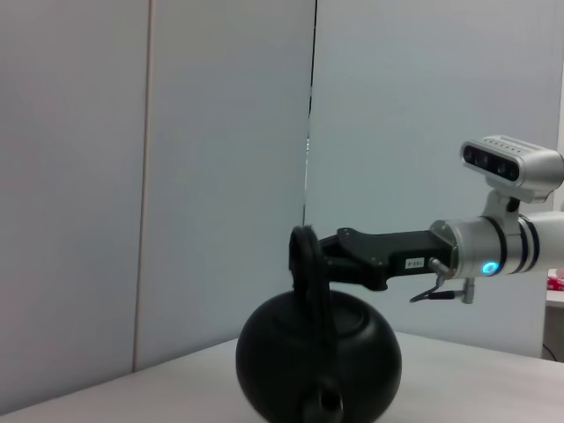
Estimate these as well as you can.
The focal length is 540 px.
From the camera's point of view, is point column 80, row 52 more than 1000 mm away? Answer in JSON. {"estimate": false}
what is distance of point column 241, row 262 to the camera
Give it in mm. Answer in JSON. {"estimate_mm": 812}
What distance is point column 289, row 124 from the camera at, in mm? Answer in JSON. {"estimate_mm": 898}
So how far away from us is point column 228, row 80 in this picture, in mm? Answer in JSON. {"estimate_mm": 750}
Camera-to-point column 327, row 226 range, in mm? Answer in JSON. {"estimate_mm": 948}
